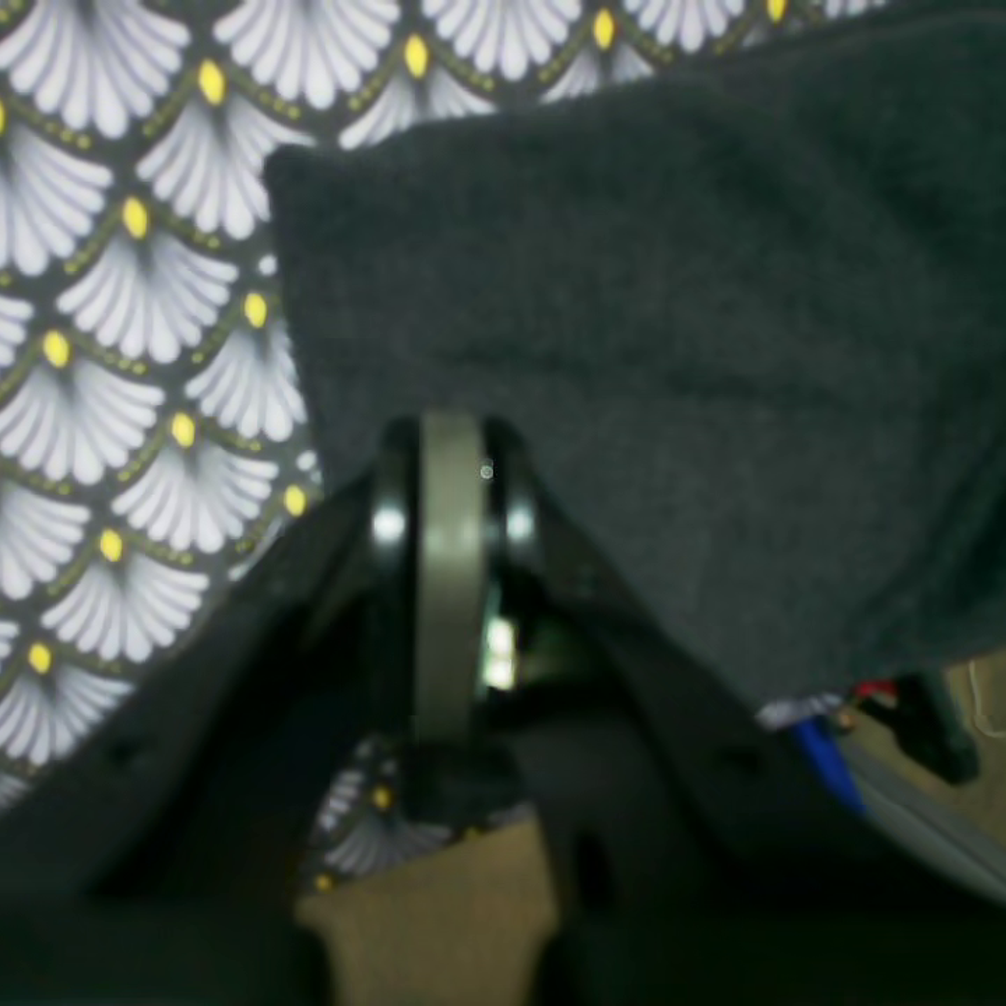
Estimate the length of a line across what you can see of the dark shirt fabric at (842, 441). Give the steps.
Physical size ≈ 14.4 cm
Endpoints: (749, 52), (898, 670)
Size in the image = √((898 - 749)² + (670 - 52)²) = 636 px
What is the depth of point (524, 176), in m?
0.13
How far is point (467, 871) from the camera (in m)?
0.20
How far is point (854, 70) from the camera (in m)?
0.14
